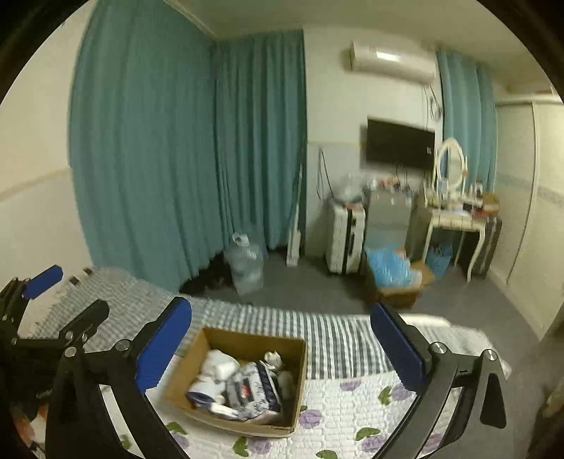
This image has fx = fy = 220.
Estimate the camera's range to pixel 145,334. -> 7 centimeters
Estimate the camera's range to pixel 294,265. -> 209 centimeters
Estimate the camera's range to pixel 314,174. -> 196 centimeters
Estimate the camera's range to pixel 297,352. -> 40 centimeters
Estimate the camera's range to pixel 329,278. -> 189 centimeters
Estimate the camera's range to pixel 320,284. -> 181 centimeters
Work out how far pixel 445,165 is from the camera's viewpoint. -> 160 centimeters
